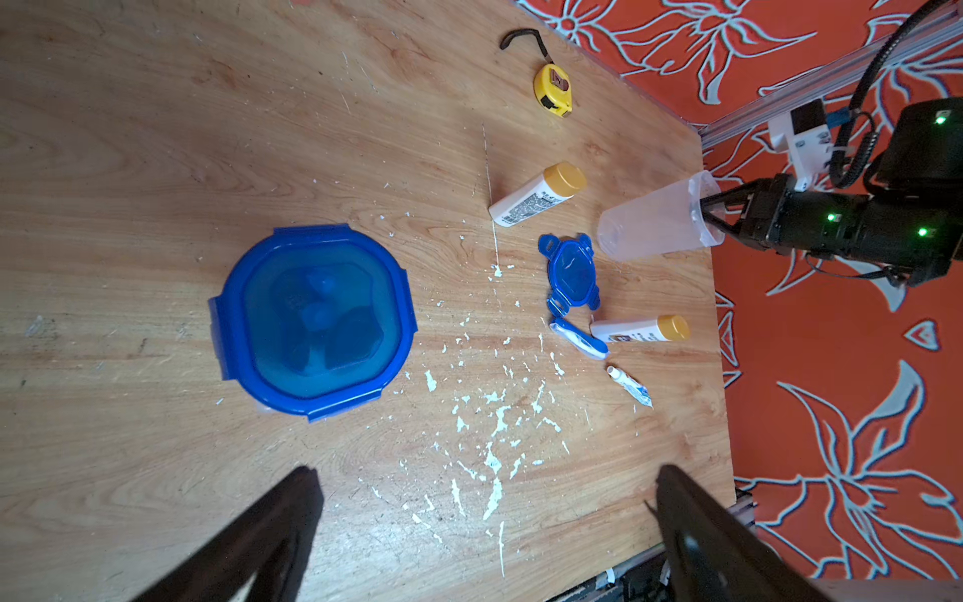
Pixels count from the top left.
**Determine how far the end effector tips are from the closed tub at <312, 317>. Give it in cm.**
Approximately 11.0 cm.

